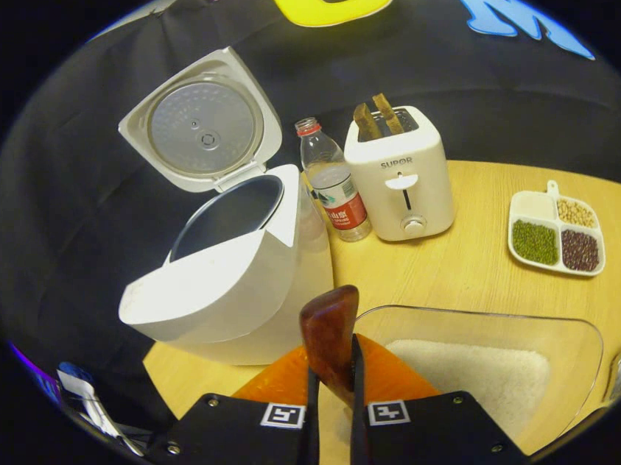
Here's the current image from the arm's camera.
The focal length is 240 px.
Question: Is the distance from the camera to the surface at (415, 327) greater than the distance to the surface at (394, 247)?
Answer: no

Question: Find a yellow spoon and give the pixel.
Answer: no yellow spoon in this image

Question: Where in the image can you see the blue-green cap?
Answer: not in the image

